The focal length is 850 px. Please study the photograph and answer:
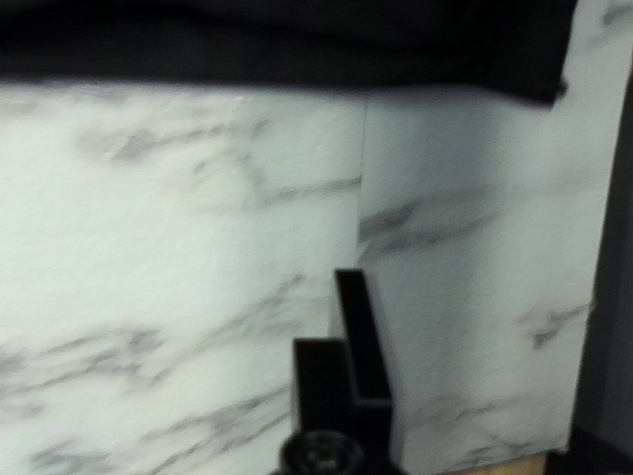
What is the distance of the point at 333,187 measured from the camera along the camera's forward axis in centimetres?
40.9

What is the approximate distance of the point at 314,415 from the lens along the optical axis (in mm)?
117

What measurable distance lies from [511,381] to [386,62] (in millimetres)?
202

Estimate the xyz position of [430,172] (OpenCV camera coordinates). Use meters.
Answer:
(0.056, -0.032, 0.430)

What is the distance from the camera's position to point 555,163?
46.1cm

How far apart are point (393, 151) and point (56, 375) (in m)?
0.191

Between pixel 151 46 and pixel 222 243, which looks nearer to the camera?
pixel 151 46

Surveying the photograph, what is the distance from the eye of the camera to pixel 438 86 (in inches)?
16.49

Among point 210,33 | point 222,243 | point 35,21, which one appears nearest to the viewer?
point 35,21

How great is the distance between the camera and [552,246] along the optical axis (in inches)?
18.72

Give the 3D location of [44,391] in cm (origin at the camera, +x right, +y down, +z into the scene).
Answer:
(-12.3, 7.0, 37.2)

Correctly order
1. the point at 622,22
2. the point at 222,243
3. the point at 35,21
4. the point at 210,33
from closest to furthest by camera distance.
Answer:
1. the point at 35,21
2. the point at 210,33
3. the point at 222,243
4. the point at 622,22

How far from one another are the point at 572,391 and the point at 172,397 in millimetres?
246

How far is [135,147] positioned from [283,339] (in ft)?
0.398

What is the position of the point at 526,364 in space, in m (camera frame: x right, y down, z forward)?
(0.118, 0.073, 0.491)

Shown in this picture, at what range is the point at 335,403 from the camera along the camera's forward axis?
0.121 metres

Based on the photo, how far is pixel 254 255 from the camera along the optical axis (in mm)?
400

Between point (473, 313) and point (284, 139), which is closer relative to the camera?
point (284, 139)

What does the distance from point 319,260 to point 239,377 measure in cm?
7.0

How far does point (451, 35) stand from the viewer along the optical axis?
1.312 feet

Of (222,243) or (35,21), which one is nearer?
(35,21)

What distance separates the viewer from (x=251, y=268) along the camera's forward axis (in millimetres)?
401

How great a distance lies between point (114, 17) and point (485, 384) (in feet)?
0.930
